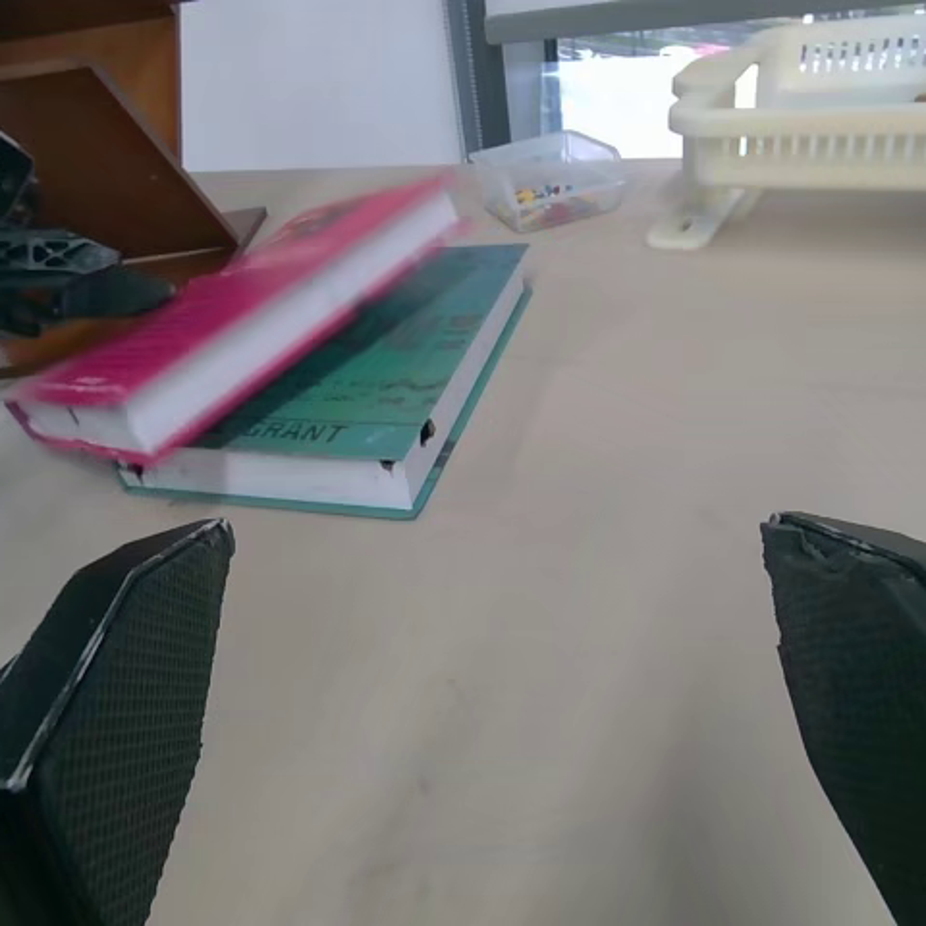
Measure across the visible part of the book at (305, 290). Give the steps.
Actual size: about 24.3 cm
Opposite edges: (53, 445), (451, 201)
Size in pixels = sqrt((451 - 53)^2 + (445 - 201)^2) = 467 px
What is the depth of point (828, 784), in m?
0.082
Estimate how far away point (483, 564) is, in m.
0.302
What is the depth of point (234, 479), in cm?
36.2
